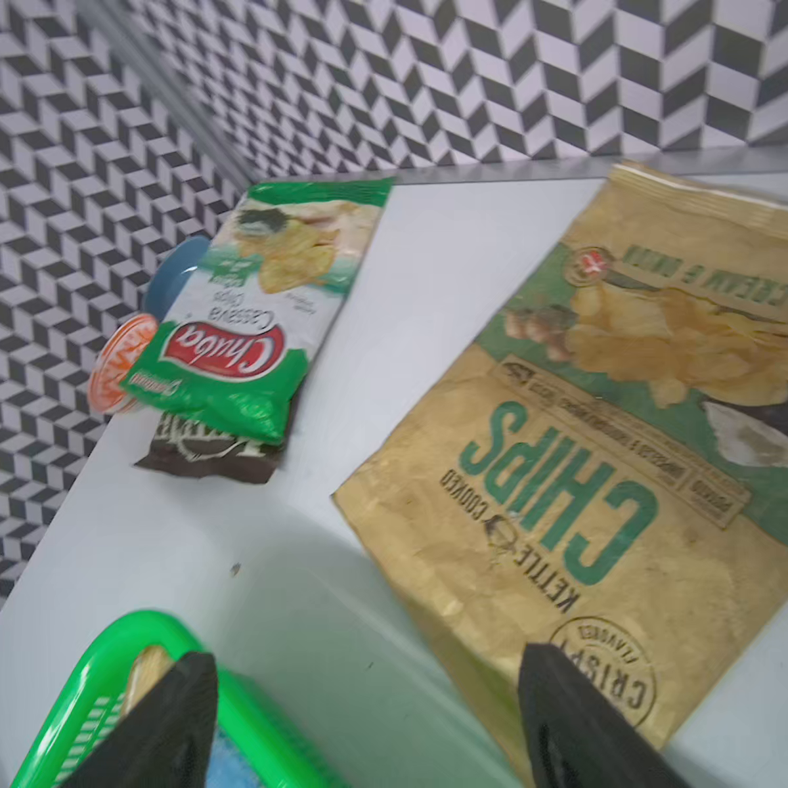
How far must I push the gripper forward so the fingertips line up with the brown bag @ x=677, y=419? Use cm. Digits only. 14.0
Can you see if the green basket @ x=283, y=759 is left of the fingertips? Yes.
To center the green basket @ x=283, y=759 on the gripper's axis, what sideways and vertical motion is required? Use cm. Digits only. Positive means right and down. [-2.4, 11.6]
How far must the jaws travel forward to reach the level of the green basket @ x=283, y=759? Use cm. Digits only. 4.1
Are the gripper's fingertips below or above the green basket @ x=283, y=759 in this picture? Above.
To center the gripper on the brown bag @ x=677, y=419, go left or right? right
